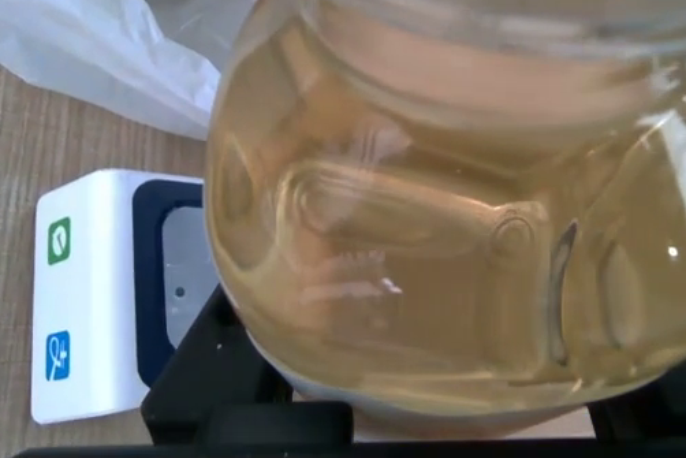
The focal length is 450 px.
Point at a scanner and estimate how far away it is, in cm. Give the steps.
Location: (105, 294)
Opposite edges: (121, 411), (128, 169)
Size in the image = √((128 - 121)² + (411 - 169)²) = 242 px
Real size ≈ 9.0 cm
Distance = focal length × real size / size in the image = 450 × 9.0 / 242 = 16.7 cm
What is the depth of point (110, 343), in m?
0.158
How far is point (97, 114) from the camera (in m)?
0.230
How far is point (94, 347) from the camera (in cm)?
15.9
